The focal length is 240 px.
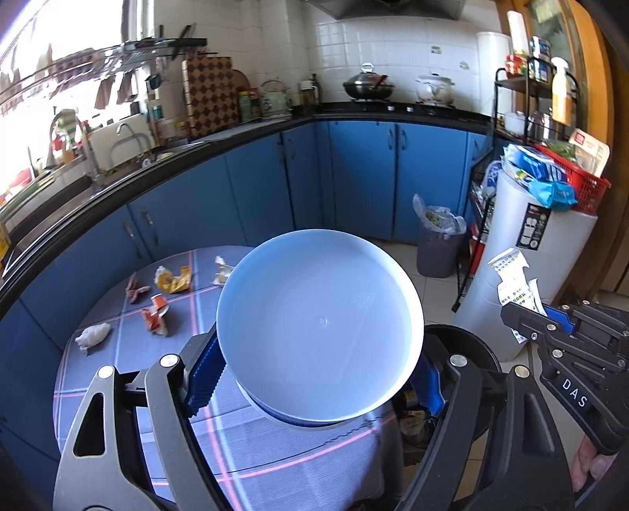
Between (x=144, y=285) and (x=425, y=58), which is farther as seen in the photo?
(x=425, y=58)

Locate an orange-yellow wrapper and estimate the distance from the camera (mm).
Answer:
[173, 278], 407 mm

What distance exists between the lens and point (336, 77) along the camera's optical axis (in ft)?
4.77

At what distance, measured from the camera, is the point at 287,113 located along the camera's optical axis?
4.422 feet

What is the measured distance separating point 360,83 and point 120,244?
140.7 centimetres

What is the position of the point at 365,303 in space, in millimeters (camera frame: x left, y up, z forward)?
(-18, -18, 83)

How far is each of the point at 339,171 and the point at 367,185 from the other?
180mm

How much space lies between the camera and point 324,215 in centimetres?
158.1

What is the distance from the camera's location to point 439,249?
108.5cm

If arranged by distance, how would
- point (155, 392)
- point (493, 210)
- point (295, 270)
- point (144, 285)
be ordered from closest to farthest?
point (155, 392) < point (295, 270) < point (144, 285) < point (493, 210)

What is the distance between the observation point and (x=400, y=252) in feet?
4.63

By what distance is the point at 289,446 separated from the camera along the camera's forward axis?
0.629ft

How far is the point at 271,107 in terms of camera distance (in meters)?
1.29

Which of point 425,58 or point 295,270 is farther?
point 425,58

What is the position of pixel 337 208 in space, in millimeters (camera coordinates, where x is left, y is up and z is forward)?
(-149, 274, 1508)

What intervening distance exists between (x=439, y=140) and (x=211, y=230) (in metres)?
1.12

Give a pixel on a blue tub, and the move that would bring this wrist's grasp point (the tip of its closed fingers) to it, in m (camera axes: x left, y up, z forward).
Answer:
[320, 326], offset (-0.003, 0.010, -0.052)

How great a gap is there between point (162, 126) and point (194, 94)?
21.8cm

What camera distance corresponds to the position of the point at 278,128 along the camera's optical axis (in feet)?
3.16

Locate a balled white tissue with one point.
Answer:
(92, 336)
